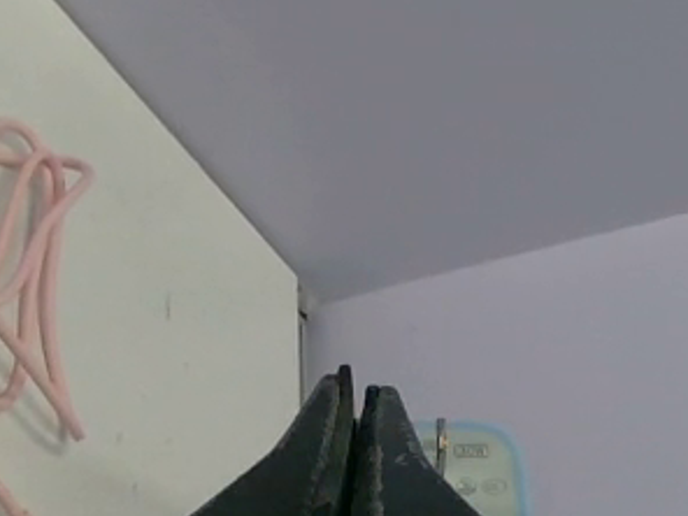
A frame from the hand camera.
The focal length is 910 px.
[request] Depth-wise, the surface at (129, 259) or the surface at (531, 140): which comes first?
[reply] The surface at (129, 259)
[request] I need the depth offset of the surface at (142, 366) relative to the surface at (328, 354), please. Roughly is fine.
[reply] -365 millimetres
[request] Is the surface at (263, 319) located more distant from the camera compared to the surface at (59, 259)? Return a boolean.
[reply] True
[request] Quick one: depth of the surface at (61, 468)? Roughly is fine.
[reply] 561 millimetres
